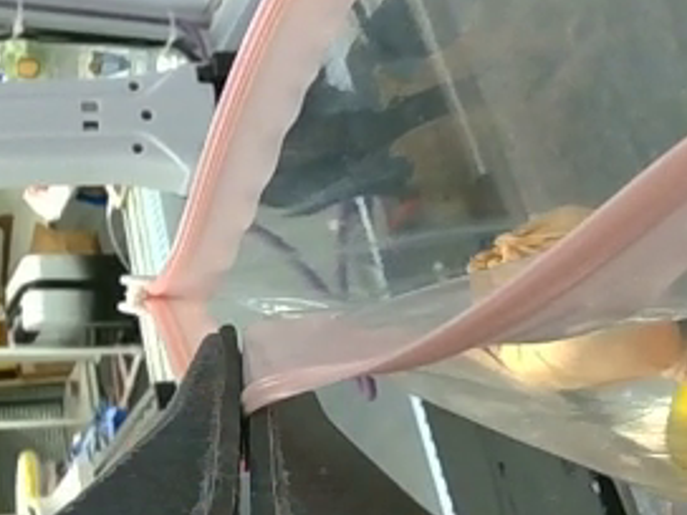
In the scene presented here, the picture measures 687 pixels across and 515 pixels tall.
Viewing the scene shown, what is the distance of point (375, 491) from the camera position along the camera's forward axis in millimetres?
89

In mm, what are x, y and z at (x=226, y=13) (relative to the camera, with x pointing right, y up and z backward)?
(-108, 222, -889)

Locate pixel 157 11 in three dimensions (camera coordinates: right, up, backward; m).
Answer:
(-0.176, 0.234, -0.920)

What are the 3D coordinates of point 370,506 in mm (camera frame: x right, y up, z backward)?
(2, -21, -85)

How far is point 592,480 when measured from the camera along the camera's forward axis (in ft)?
1.640

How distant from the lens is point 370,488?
0.089 m

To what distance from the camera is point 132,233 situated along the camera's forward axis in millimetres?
1091

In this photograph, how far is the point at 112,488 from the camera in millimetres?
88

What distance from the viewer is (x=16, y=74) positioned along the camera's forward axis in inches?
36.39

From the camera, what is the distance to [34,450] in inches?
144.69

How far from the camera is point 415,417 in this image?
0.631 metres

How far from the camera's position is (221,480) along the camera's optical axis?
0.090 m
